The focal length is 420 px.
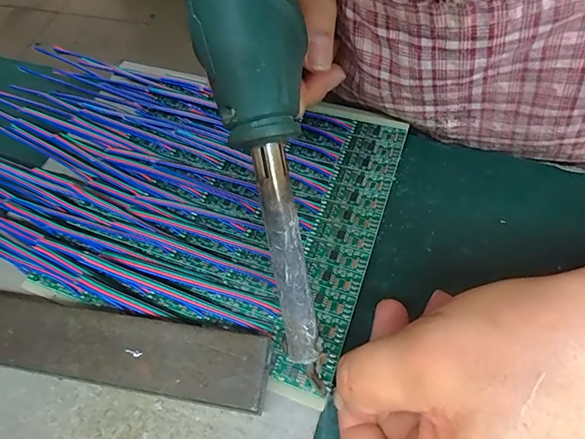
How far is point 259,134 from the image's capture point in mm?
143

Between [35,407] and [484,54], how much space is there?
0.249 meters

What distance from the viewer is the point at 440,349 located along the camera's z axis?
0.439ft

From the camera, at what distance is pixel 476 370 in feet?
0.417

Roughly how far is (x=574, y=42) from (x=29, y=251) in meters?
0.266

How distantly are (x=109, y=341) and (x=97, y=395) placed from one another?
1.08 inches

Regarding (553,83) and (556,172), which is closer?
(553,83)

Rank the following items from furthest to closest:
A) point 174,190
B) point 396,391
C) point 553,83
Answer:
point 174,190 → point 553,83 → point 396,391

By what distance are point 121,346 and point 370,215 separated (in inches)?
5.32

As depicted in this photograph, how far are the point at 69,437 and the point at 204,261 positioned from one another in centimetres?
9.6

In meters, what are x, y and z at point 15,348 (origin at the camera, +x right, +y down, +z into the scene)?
(-0.122, 0.057, 0.180)

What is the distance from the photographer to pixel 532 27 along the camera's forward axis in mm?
172

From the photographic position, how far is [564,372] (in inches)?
4.65

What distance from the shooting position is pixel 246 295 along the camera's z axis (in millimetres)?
205

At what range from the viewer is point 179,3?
5.629 ft

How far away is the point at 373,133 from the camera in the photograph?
252 millimetres

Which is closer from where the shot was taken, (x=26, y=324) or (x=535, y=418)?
(x=535, y=418)

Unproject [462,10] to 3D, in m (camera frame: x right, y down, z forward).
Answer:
(0.066, -0.081, 0.169)

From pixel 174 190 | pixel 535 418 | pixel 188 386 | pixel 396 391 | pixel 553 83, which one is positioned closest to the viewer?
pixel 535 418

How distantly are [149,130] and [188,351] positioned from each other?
0.145 m

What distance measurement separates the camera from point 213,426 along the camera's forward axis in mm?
179

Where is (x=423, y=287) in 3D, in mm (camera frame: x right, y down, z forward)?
(64, 34, 216)

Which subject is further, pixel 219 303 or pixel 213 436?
pixel 219 303
